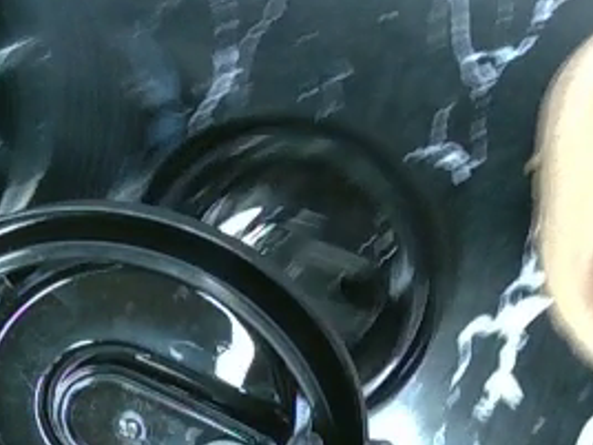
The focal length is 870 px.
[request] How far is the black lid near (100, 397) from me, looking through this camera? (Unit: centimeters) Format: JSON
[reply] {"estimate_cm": 16.1}
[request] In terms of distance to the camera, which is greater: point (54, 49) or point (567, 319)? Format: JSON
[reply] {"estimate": "point (567, 319)"}
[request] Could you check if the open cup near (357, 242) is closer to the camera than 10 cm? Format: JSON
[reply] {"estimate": false}
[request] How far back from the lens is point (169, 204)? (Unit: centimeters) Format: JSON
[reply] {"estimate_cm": 24.1}
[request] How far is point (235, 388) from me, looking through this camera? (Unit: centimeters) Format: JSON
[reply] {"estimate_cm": 15.9}
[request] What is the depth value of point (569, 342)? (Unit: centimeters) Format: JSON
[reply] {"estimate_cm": 30.1}
